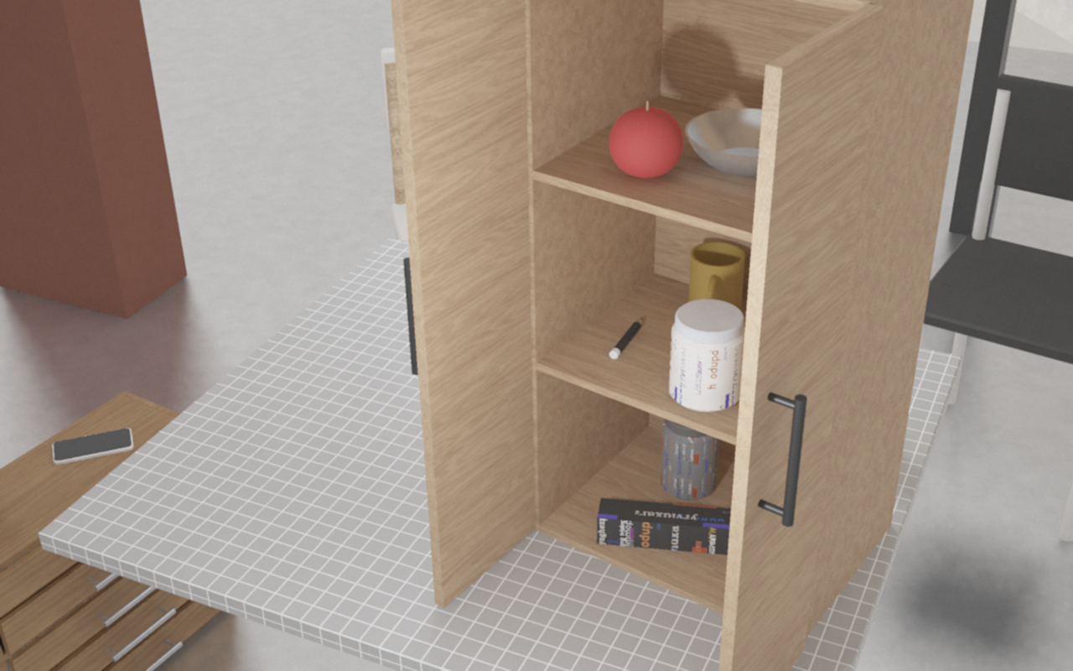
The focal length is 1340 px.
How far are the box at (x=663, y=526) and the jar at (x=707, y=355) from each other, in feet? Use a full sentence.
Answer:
The box at (x=663, y=526) and the jar at (x=707, y=355) are 1.0 feet apart.
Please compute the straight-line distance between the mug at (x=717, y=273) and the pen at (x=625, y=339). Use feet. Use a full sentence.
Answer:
Measured in 3D, the distance from the mug at (x=717, y=273) to the pen at (x=625, y=339) is 0.4 feet.
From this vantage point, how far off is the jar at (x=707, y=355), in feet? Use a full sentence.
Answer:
In this image, the depth of the jar at (x=707, y=355) is roughly 4.7 feet.
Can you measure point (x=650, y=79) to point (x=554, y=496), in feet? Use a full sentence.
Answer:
Measured point to point, point (x=650, y=79) and point (x=554, y=496) are 1.8 feet apart.
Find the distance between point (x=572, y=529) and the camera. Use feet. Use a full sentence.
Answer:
In this image, the depth of point (x=572, y=529) is roughly 5.5 feet.
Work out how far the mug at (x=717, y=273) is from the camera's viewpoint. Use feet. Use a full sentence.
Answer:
The mug at (x=717, y=273) lies at roughly 5.2 feet from the camera.
